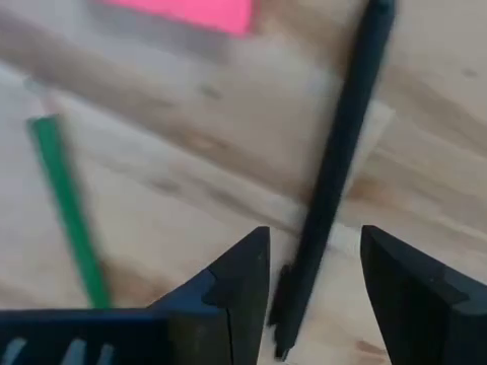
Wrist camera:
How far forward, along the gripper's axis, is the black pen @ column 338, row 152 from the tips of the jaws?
Still 0.011m.
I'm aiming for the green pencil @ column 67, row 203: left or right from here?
Pretty sure it's left.
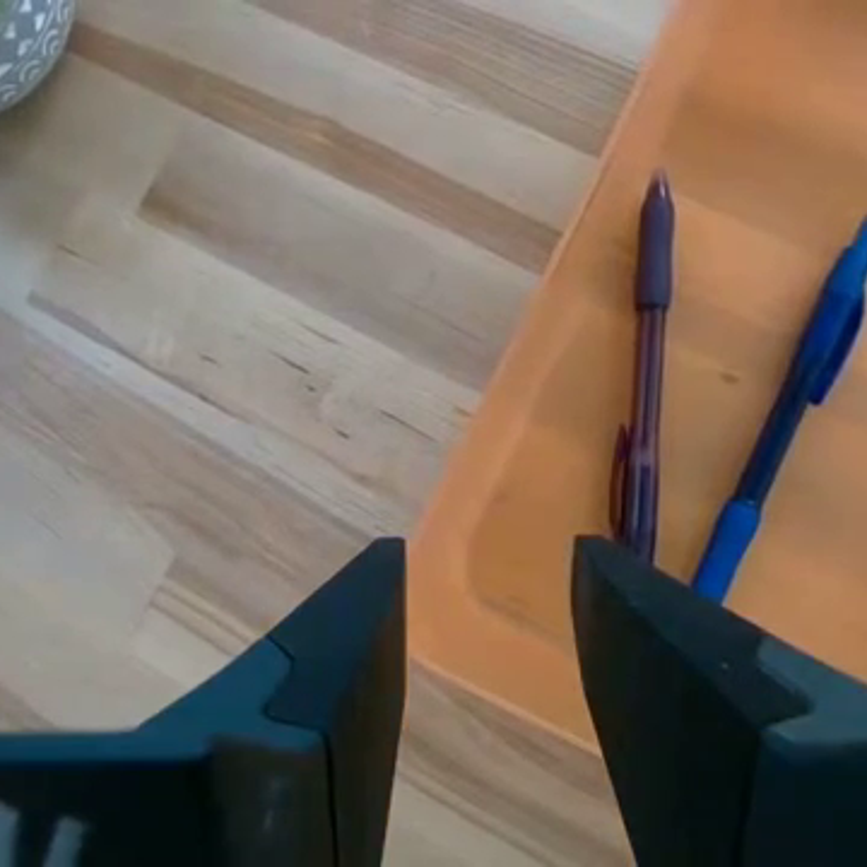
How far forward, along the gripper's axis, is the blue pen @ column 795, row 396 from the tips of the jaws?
Still 0.135m.
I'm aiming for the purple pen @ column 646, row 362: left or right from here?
Pretty sure it's right.
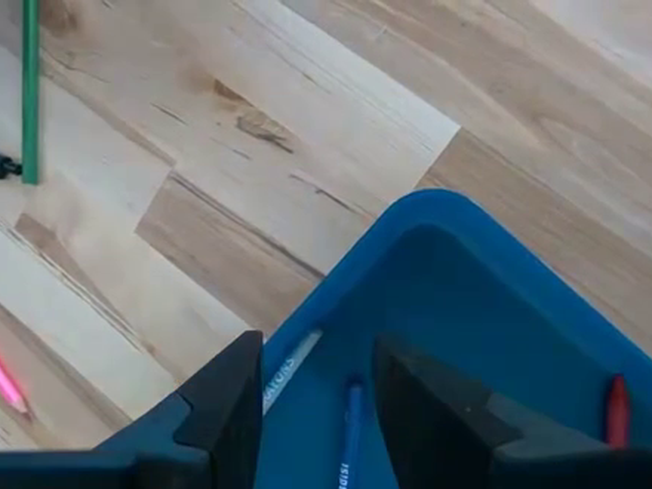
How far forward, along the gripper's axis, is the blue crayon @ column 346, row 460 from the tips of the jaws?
Still 0.088m.
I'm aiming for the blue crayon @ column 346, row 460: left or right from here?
Pretty sure it's right.
